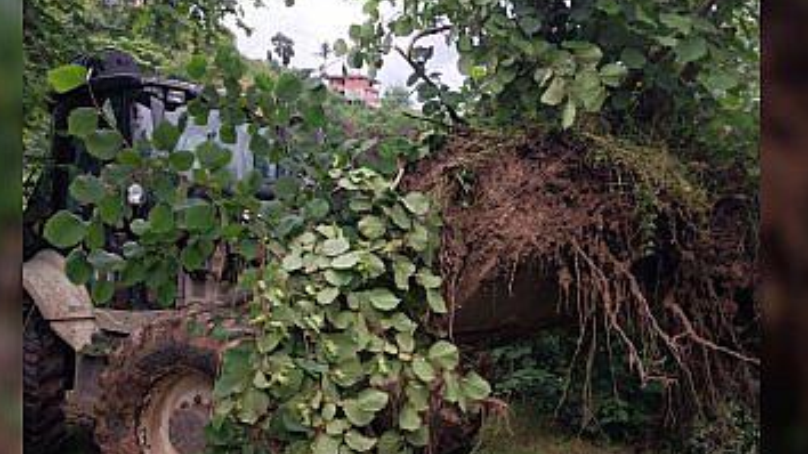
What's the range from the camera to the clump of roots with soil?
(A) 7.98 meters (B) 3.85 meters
B
